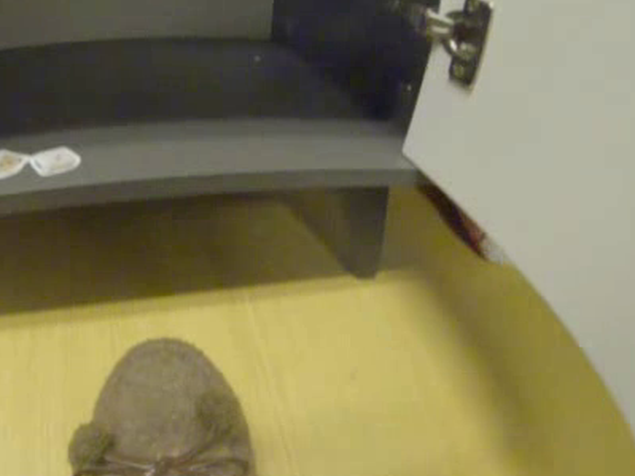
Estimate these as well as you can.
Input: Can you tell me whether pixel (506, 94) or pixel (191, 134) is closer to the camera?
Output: pixel (506, 94)
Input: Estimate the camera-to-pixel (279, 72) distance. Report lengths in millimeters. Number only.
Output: 437
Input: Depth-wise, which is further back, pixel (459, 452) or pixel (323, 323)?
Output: pixel (323, 323)
